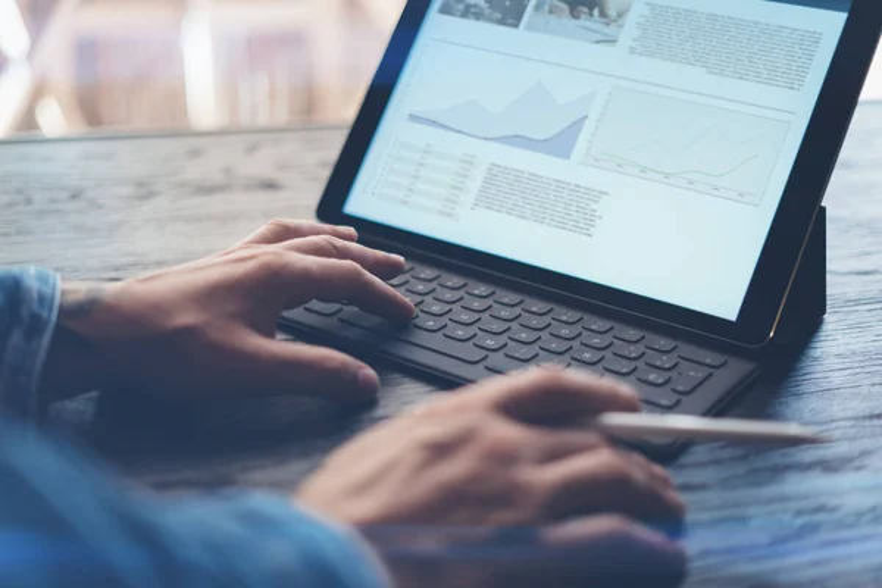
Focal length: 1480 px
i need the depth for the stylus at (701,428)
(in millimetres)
579 millimetres

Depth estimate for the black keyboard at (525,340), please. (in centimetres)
70.0 centimetres

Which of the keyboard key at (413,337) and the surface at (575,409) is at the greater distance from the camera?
the keyboard key at (413,337)

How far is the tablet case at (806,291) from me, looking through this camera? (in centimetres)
72.0 centimetres

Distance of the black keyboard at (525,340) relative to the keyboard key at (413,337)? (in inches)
2.2 inches

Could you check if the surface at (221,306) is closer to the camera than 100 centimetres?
yes

